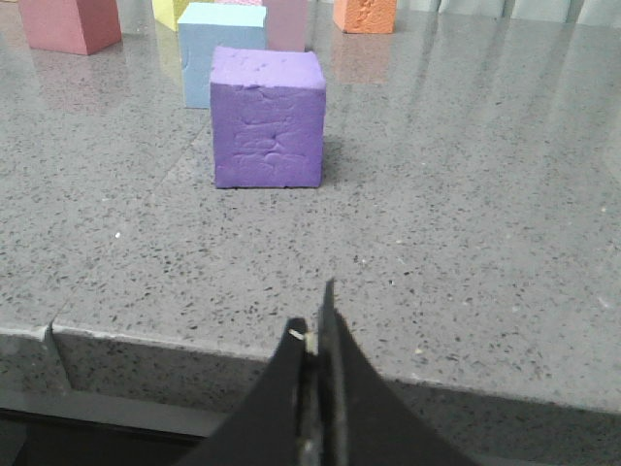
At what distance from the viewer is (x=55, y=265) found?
0.207 meters

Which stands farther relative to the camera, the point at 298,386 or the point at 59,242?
the point at 59,242

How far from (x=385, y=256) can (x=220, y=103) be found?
0.110 meters

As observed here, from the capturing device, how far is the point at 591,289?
0.213 m

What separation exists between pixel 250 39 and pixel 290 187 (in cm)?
12.3

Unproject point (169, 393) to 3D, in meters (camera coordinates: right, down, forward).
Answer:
(-0.054, 0.067, 0.189)

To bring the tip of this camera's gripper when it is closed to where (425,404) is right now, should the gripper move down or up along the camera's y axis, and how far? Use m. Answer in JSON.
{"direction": "down", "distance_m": 0.034}

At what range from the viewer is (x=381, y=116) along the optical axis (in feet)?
1.183

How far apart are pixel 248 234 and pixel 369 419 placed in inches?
6.55

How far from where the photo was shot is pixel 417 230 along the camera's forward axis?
243mm

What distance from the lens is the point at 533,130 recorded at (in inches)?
13.91

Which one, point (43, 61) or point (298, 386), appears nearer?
point (298, 386)

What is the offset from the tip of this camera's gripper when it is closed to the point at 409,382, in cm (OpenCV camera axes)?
(3.3, 2.4, 5.3)

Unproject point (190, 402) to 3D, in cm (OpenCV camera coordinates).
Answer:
(-4.6, 7.1, 19.0)

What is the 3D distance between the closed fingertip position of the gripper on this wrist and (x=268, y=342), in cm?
6.6

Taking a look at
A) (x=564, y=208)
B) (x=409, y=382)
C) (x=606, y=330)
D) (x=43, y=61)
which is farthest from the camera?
(x=43, y=61)

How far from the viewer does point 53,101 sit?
0.349 m

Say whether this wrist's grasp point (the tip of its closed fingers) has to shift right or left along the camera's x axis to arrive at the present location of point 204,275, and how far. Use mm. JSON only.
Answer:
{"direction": "left", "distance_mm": 48}

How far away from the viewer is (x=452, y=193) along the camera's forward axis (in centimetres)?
27.4

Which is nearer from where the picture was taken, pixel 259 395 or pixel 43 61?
pixel 259 395

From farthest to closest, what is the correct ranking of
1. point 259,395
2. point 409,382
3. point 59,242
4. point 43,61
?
point 43,61
point 59,242
point 409,382
point 259,395

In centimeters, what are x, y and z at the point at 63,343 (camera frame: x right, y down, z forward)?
(-9.2, 4.6, 18.2)

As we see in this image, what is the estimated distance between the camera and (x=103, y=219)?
23.6 centimetres

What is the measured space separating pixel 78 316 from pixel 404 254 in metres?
0.141

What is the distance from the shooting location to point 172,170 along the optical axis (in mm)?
279

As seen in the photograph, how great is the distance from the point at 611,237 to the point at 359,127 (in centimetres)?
16.9

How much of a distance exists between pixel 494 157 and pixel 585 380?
174 millimetres
